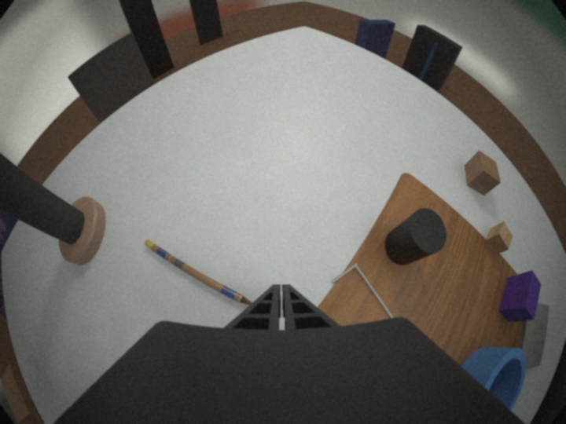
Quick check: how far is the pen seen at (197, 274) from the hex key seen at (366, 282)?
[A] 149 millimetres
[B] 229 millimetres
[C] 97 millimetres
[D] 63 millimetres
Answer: A
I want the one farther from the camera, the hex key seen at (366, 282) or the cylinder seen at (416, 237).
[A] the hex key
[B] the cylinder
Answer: A
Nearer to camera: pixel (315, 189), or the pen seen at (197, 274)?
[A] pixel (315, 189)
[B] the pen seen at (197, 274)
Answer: B
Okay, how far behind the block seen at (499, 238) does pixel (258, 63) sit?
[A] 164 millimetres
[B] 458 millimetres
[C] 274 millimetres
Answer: A
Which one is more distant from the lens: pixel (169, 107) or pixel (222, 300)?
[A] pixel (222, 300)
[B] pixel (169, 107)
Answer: B
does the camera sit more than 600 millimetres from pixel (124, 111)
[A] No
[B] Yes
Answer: A
